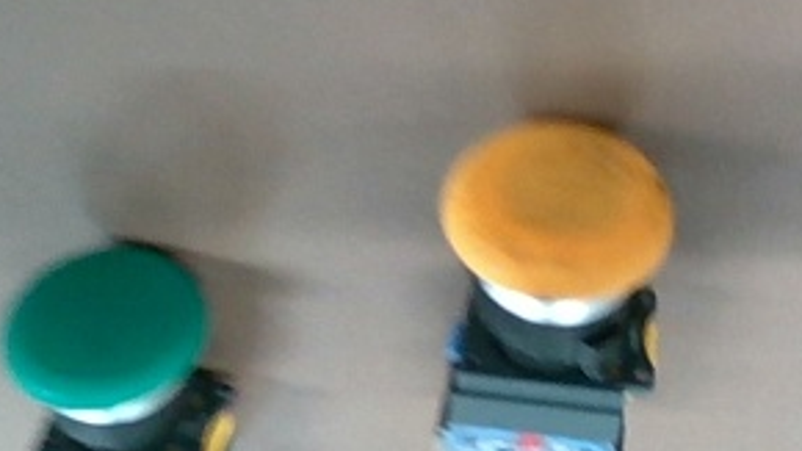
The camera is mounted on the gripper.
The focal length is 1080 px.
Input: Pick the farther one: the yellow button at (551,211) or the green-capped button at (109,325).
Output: The green-capped button, I'd say.
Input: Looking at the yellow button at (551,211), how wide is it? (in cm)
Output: I'd estimate 3.9 centimeters.
